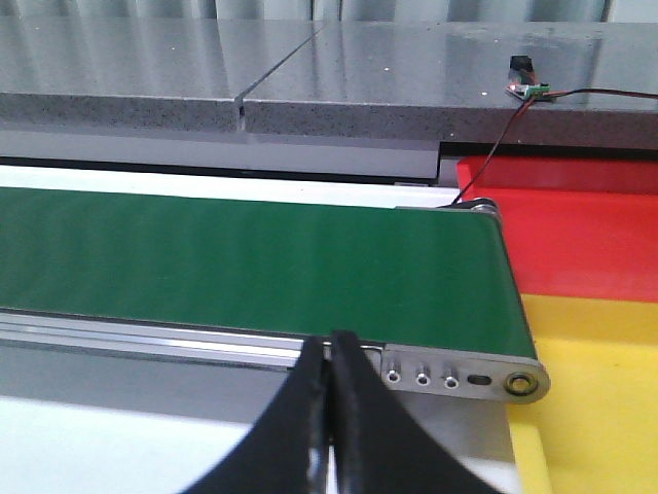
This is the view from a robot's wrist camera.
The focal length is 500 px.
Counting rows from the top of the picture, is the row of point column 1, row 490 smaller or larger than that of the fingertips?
larger
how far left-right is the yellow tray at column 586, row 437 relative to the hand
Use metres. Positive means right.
0.141
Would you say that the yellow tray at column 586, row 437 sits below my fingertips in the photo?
yes
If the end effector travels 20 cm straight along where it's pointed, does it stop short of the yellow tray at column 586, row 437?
no
